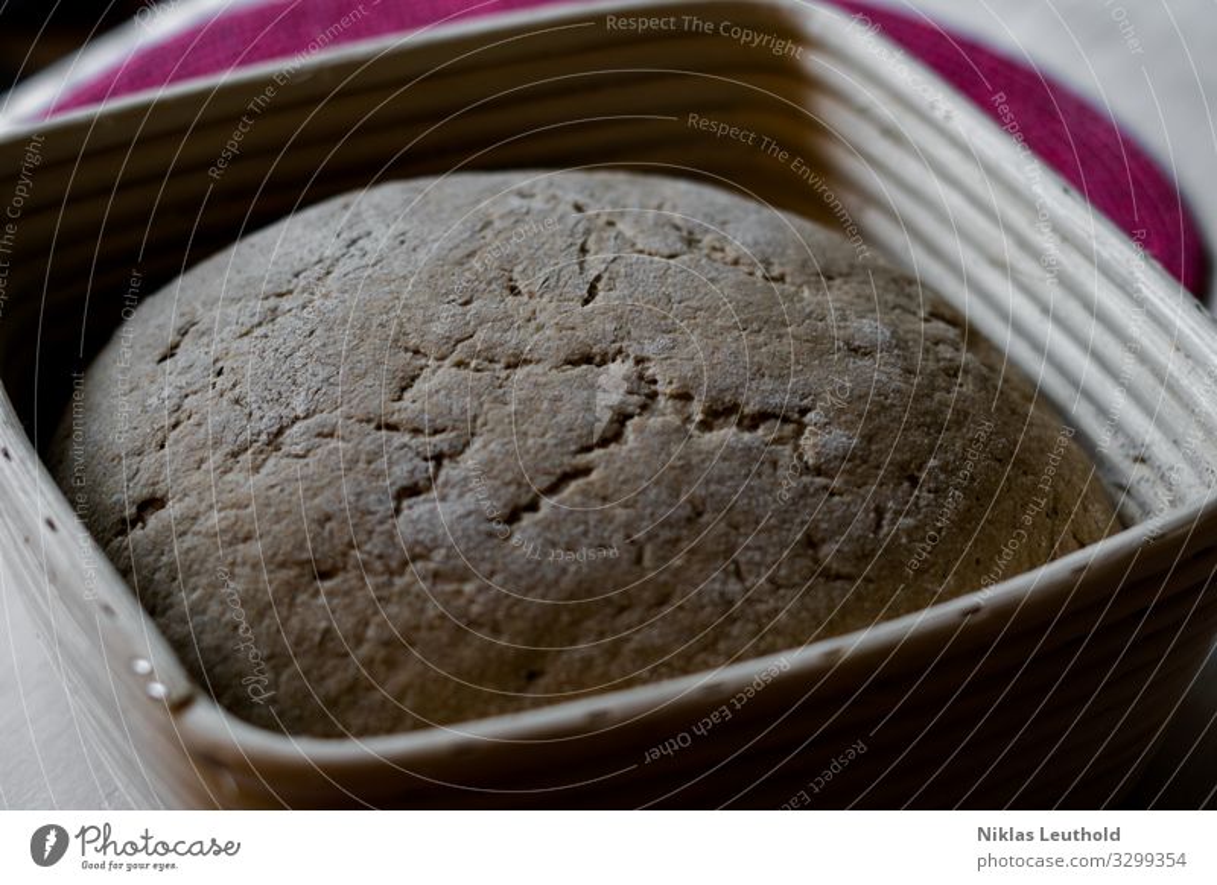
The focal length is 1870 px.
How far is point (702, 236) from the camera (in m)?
0.416
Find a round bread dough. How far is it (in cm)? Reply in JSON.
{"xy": [546, 446], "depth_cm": 36.5}
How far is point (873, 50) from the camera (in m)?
0.471
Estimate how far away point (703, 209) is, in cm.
42.8
